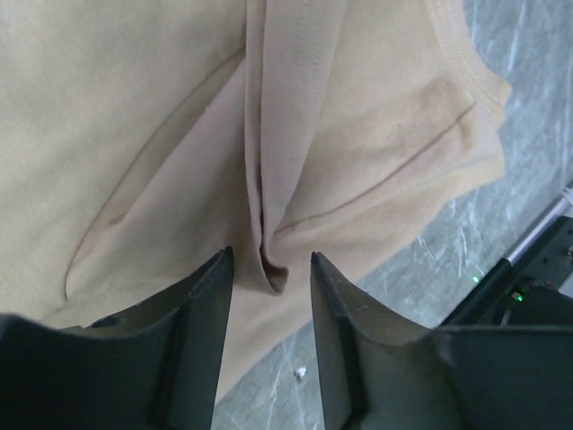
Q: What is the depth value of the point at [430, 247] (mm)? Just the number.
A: 246
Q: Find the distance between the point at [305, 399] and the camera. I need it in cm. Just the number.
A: 22.4
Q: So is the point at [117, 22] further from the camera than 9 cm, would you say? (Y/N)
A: Y
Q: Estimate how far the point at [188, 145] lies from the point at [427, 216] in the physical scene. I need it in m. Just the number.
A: 0.146
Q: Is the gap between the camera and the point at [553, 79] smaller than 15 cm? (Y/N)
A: N
